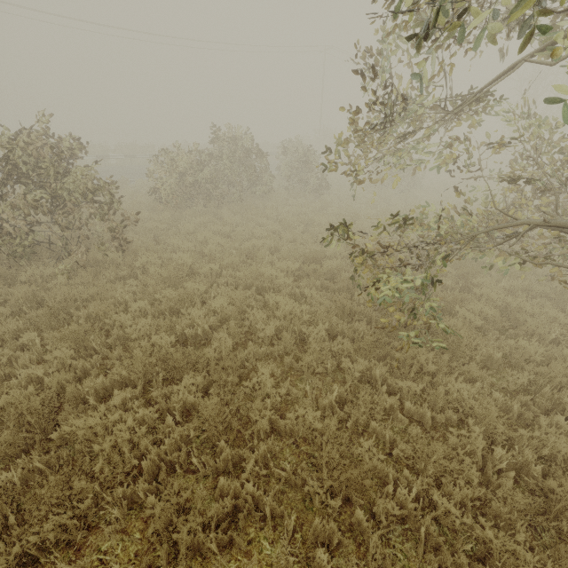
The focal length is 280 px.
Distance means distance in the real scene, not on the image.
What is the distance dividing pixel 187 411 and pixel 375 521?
286cm

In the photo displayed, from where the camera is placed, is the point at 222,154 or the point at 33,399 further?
the point at 222,154

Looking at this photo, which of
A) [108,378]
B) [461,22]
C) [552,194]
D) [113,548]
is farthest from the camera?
[552,194]

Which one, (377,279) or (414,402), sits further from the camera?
(414,402)

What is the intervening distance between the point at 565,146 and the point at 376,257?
366 centimetres

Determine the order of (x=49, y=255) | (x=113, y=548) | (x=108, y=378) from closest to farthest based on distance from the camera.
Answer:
(x=113, y=548) → (x=108, y=378) → (x=49, y=255)

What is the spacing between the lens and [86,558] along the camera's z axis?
286 cm

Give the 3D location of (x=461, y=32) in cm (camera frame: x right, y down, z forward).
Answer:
(120, -171, 193)

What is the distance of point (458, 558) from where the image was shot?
2.87m

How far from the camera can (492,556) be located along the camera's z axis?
2836 mm

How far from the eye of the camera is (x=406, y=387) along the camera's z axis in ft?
15.6

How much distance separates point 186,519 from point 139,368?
219 centimetres

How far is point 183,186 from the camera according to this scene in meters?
13.3

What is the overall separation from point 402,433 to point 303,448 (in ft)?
4.88

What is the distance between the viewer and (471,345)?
5160 mm

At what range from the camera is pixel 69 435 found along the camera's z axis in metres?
3.90

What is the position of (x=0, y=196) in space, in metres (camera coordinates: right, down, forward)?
(-6.97, -2.15, 6.98)

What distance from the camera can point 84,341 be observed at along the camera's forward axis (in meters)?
5.18

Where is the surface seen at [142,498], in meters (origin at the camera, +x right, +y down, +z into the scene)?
(-1.56, 2.37, 3.13)

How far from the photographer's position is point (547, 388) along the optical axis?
446 centimetres

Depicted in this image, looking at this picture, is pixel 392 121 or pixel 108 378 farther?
pixel 108 378
